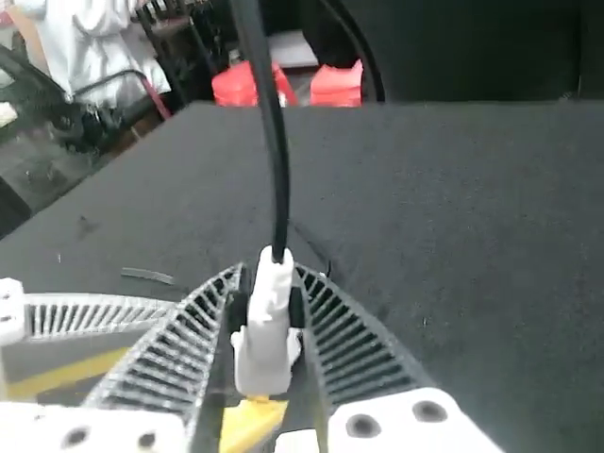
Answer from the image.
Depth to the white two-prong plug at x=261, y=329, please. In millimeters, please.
Around 120 mm.
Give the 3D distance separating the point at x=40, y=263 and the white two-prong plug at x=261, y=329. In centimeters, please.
Around 47 cm.
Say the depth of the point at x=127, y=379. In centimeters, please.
Around 9 cm.
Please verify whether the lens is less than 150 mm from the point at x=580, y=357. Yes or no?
No.
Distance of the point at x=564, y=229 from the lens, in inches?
Around 11 in.
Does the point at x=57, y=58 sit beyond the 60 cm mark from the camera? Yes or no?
Yes.
